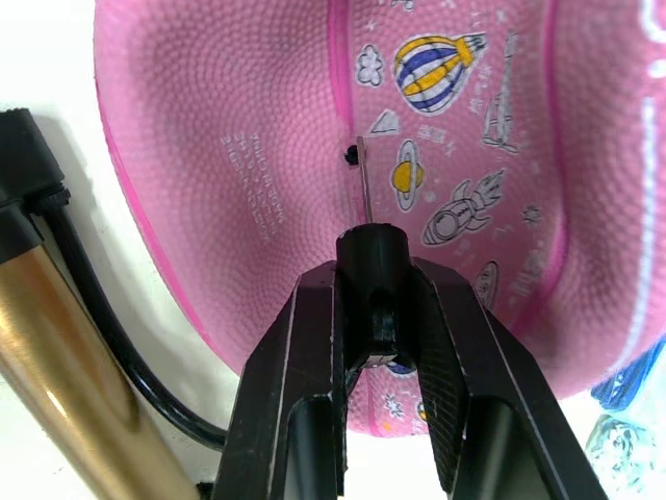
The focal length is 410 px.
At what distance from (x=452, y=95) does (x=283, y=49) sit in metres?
0.043

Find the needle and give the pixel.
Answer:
[364,179]

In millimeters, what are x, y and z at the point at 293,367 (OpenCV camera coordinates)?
(-6, 18, 62)

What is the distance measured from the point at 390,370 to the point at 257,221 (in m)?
0.053

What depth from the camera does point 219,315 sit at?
9.8cm

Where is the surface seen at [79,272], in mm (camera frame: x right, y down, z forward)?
(-81, 8, 128)

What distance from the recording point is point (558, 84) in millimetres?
69

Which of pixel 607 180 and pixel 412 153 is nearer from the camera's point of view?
pixel 607 180

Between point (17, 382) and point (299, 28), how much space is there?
0.409 ft

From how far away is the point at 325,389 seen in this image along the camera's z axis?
0.193 feet

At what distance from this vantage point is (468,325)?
6.7cm

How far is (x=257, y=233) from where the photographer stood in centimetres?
10.3

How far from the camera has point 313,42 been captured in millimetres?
95

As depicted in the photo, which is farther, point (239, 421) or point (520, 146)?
point (520, 146)

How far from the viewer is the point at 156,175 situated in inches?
3.15

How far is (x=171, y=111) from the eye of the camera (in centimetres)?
7.7

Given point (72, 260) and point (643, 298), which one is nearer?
point (643, 298)

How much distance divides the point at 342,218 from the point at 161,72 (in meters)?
0.062
